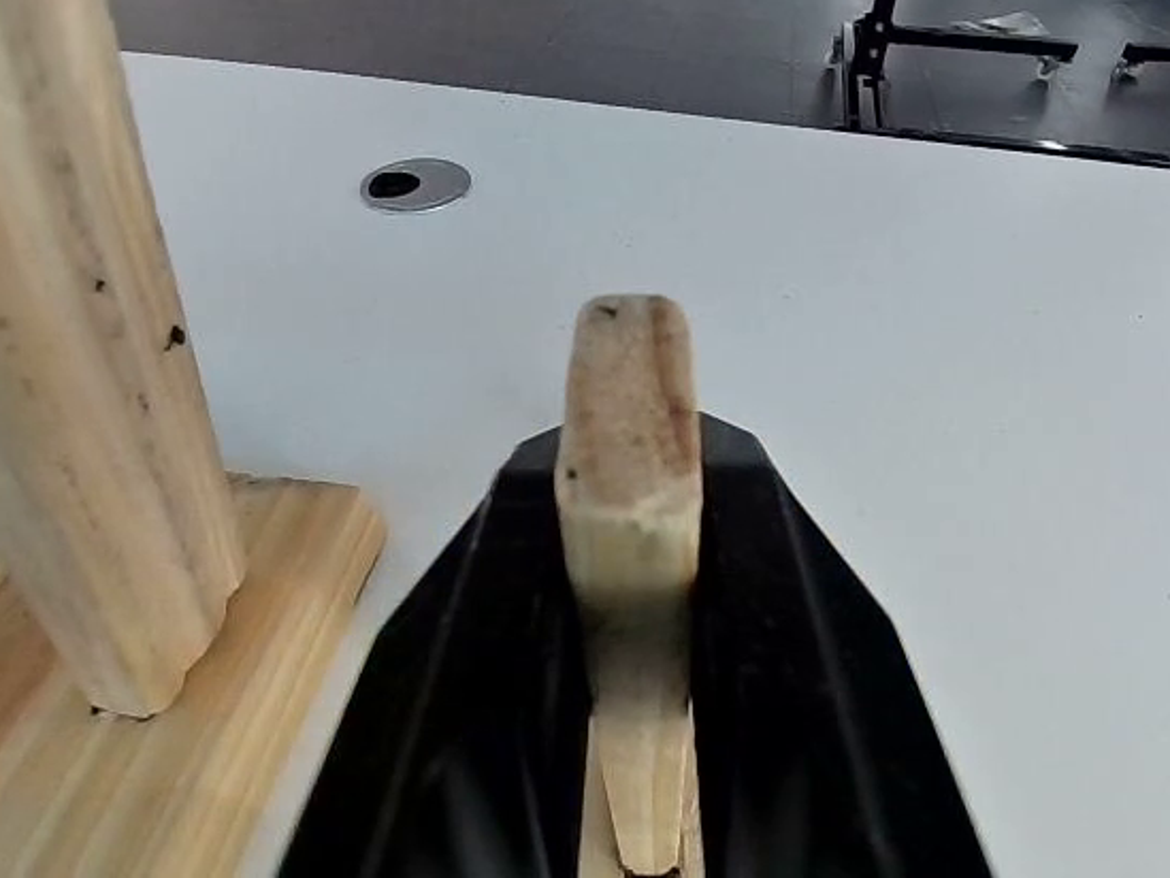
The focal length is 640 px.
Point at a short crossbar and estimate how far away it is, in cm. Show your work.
Location: (629, 408)
Opposite edges: (572, 586), (691, 586)
Size in the image = 691 − 572 = 119 px
Actual size ≈ 1.2 cm
Depth = focal length × actual size / size in the image = 640 × 1.2 / 119 = 6.5 cm
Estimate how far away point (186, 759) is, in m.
0.14
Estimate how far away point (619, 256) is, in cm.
28.2
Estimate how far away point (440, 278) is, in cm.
27.2
